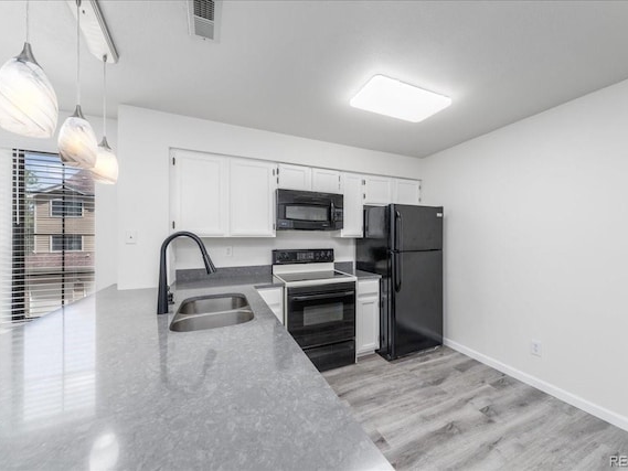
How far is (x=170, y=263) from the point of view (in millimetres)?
2401

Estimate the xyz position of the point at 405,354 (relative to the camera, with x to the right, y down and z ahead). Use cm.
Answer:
(99, 127, 276)

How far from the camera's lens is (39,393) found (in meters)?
0.70

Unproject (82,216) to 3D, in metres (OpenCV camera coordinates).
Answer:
(-2.04, -0.17, 2.47)

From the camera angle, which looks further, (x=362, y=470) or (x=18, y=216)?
(x=18, y=216)

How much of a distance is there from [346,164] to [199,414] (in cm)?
282

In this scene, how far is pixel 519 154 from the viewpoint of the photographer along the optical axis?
2.33 meters

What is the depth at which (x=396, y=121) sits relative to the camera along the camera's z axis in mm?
2366

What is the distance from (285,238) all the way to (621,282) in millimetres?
2788

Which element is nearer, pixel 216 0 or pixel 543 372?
pixel 216 0

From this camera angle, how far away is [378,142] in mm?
2951

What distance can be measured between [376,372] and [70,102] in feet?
11.5

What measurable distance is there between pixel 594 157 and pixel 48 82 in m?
3.09

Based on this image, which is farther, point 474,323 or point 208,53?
point 474,323

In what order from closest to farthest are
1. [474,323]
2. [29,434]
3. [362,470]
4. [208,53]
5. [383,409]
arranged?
1. [362,470]
2. [29,434]
3. [208,53]
4. [383,409]
5. [474,323]

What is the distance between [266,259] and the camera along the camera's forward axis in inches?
114

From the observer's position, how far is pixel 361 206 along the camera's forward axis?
315 centimetres

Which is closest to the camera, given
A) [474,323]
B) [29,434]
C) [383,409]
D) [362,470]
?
[362,470]

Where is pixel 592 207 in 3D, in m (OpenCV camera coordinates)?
(2.08, -0.21, 1.85)

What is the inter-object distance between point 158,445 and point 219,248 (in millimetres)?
2319

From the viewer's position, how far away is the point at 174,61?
1.69m

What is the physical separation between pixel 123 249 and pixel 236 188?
3.46 feet

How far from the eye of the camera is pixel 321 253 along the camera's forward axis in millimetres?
3077
